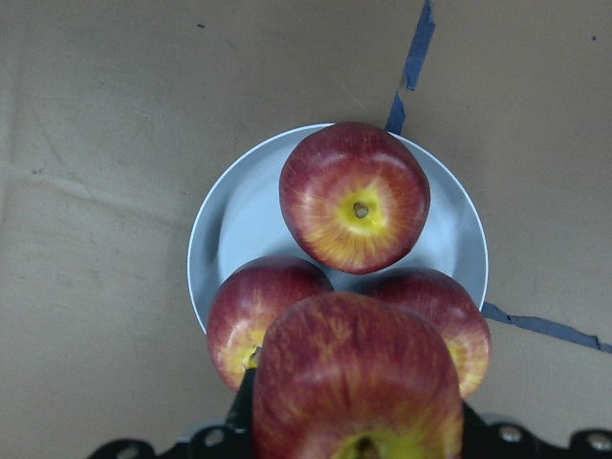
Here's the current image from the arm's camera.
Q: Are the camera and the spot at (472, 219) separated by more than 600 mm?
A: No
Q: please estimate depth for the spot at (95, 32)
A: 266 mm
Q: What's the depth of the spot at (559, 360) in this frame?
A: 297 mm
